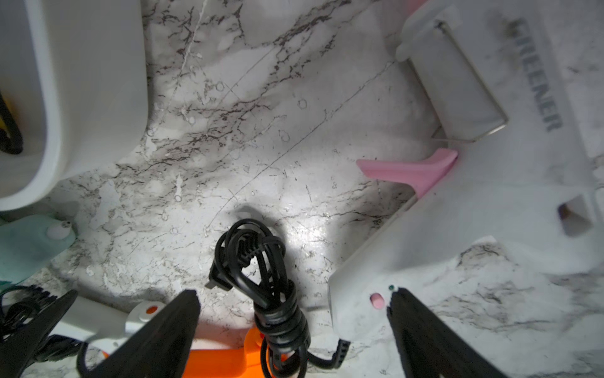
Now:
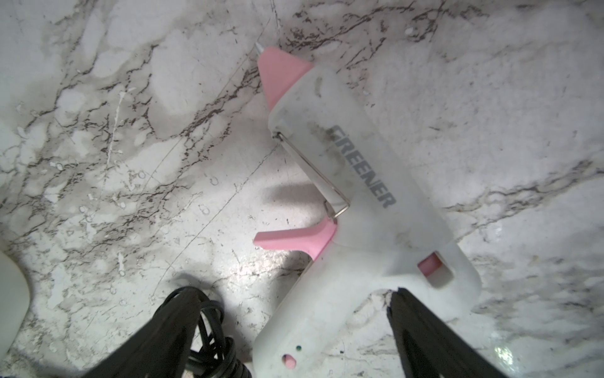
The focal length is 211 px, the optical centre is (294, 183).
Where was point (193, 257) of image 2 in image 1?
[261, 189]
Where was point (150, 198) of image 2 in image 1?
[225, 116]
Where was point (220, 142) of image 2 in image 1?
[319, 58]
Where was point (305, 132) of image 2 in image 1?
[478, 24]
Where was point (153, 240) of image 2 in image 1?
[219, 165]
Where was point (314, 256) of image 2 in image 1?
[421, 192]
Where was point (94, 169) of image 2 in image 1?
[166, 74]
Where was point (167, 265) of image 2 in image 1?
[230, 194]
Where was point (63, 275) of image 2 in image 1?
[112, 194]
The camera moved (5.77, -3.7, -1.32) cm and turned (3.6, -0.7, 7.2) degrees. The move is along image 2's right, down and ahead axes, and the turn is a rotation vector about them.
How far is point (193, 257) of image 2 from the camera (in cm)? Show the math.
Same point in image 1: (261, 189)
Lens distortion: small
Without the rotation = (261, 189) rotated by (-3.6, 0.7, -7.2) degrees = (265, 206)
Disparity in x = 265 − 193 = 72 px
Pixels from centre = 265 − 294 = -29 px
Depth = (focal length × move right − pixels from centre × move ahead) ÷ disparity = (211 × 5.77 − (-29) × (-1.32)) ÷ 72 = (1217.47 − 38.28) ÷ 72 = 1179.19 ÷ 72 = 16.4 cm
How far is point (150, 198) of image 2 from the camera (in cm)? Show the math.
Same point in image 1: (225, 116)
Lens distortion: small
Without the rotation = (225, 116) rotated by (-3.6, 0.7, -7.2) degrees = (222, 139)
Disparity in x = 222 − 150 = 72 px
Pixels from centre = 222 − 294 = -72 px
Depth = (focal length × move right − pixels from centre × move ahead) ÷ disparity = (211 × 5.77 − (-72) × (-1.32)) ÷ 72 = (1217.47 − 95.04) ÷ 72 = 1122.43 ÷ 72 = 15.6 cm
